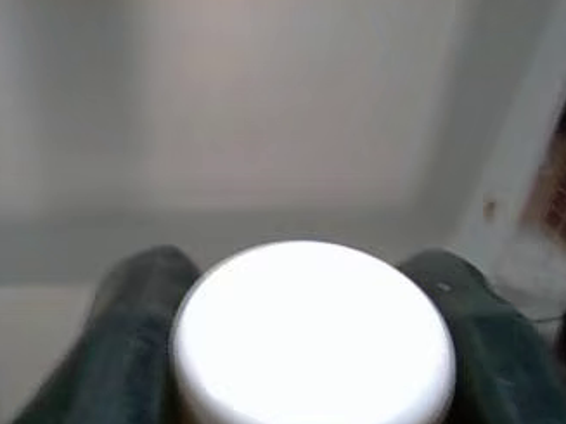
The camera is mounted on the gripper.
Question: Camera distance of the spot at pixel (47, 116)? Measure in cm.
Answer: About 39 cm

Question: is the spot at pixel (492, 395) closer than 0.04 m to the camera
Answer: No

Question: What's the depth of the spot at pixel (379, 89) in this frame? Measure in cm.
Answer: About 41 cm

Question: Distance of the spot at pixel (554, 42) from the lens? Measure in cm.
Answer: About 35 cm

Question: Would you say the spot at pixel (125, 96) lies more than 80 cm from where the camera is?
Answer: No

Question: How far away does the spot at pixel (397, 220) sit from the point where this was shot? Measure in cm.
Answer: About 45 cm

